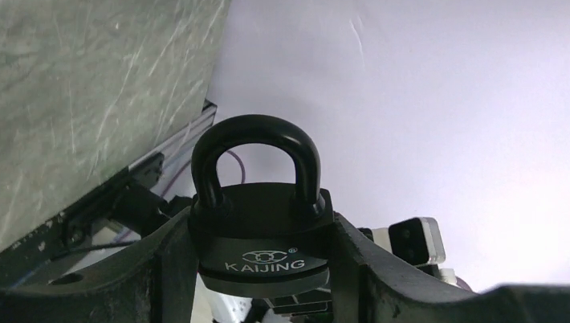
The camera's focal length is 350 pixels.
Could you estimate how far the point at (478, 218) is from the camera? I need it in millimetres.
669 mm

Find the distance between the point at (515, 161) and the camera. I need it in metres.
0.599 m

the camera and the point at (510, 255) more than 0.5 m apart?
yep

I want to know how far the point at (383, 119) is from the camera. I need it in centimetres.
62.9 cm

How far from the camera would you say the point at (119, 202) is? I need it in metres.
0.485 m

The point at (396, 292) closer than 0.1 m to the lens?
yep

